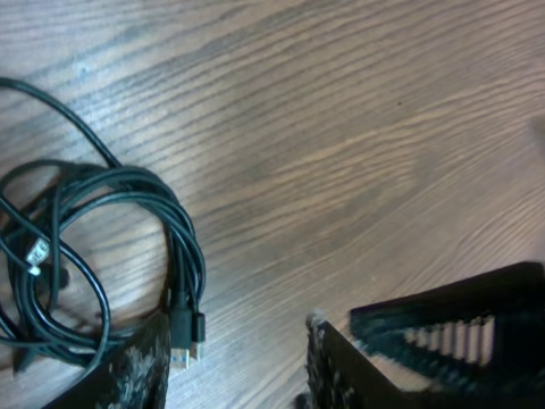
<question>Which one is farther, camera-wise: pixel (x=494, y=105) or pixel (x=312, y=297)?</question>
<answer>pixel (x=494, y=105)</answer>
<question>How far back from the lens is pixel (x=57, y=199)? A rough figure will do.</question>
<answer>20 cm</answer>
<question>What depth does the camera see pixel (x=271, y=328) at? A rough figure will do.</question>
<answer>31 cm</answer>
<question>Give the depth of pixel (x=543, y=169) relative to the camera. A rough figure will do.</question>
<answer>53 cm</answer>
<question>Find the distance between pixel (x=493, y=140) and the camera. A rough figure will do.</question>
<answer>45 cm</answer>
